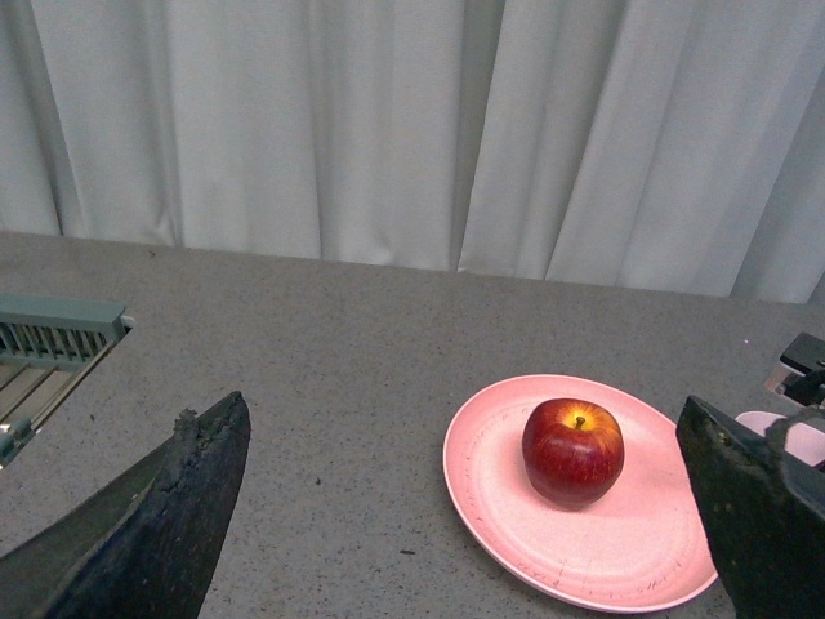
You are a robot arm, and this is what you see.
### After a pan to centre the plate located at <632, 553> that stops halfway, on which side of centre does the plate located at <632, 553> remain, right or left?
right

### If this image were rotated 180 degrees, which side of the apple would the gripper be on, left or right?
right

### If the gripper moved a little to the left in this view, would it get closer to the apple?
no

